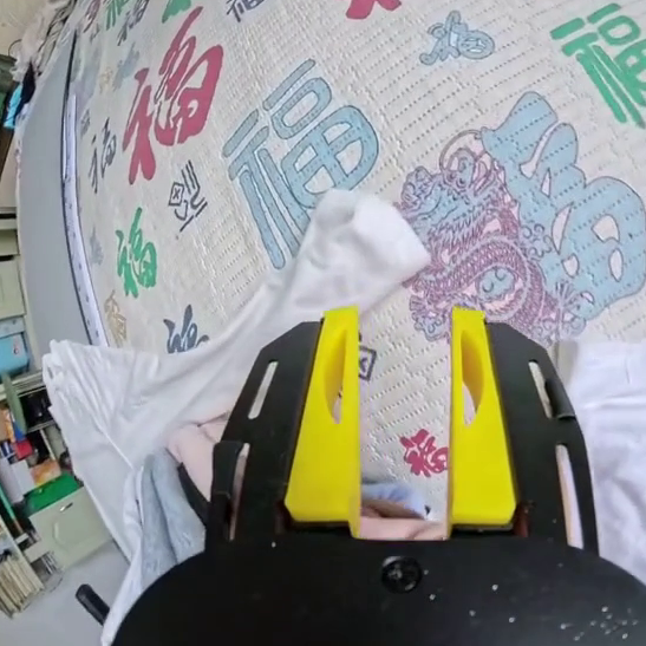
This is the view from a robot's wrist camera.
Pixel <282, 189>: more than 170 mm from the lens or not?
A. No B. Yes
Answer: B
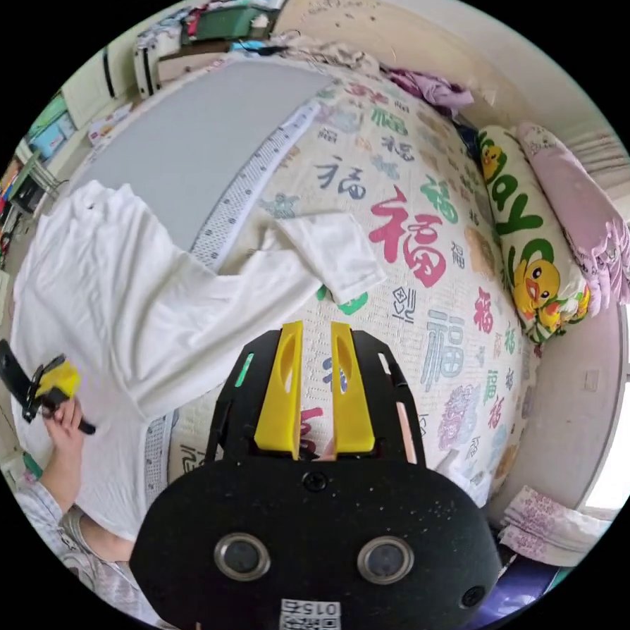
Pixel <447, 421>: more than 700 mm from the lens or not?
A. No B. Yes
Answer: A
